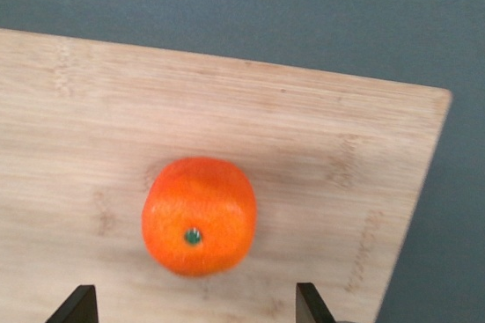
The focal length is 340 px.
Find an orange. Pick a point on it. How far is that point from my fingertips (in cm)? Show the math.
Where the fingertips would meet: pixel (197, 305), depth ≈ 16.4 cm
Orange: pixel (199, 216), depth ≈ 17.6 cm
Forward = object depth - fingertip depth = 17.6 - 16.4 = 1.2 cm
Right of the fingertips ≈ 0.0 cm
Down from the fingertips ≈ -4.2 cm
Distance = √(forward² + right² + down²) = √(1.2² + 0.0² + (-4.2)²) = 4.4 cm
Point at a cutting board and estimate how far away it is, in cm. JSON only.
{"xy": [304, 138], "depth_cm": 21.9}
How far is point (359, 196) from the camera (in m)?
0.231
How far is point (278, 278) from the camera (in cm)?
25.3
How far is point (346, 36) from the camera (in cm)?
21.0
